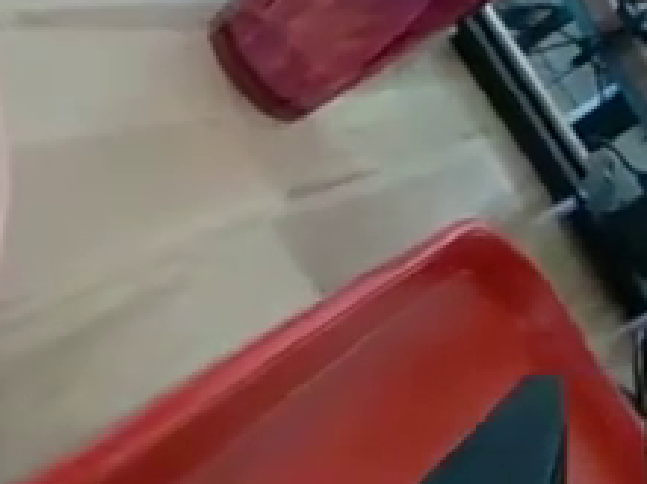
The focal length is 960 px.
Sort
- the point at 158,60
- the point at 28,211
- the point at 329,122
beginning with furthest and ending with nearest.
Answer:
the point at 329,122, the point at 158,60, the point at 28,211

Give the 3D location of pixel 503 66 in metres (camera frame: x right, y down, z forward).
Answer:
(0.149, -0.145, 0.780)

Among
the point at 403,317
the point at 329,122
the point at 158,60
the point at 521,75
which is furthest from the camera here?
the point at 521,75

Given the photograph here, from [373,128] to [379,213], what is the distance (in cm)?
7.2

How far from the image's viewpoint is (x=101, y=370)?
302mm

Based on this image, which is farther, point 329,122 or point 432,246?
point 329,122

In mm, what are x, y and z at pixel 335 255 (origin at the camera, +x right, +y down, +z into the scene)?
(7, 6, 440)

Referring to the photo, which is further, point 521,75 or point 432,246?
point 521,75

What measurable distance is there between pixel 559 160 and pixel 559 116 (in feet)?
0.281

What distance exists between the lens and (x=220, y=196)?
0.398m

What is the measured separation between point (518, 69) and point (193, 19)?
16.35 inches

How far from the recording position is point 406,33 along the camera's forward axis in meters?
0.439

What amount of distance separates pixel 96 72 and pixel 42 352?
13.3 centimetres

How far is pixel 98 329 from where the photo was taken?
312mm

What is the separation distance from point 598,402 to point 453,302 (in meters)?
0.126

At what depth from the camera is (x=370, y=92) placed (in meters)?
0.572

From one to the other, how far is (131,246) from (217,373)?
0.062m

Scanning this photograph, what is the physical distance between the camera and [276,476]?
0.329 metres

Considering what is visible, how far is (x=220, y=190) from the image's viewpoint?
401 mm

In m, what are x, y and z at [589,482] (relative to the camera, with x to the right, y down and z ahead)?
(0.145, 0.133, 0.507)

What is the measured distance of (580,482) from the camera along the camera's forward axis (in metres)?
0.498

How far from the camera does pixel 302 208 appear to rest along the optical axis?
441 millimetres

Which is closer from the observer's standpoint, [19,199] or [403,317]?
[19,199]
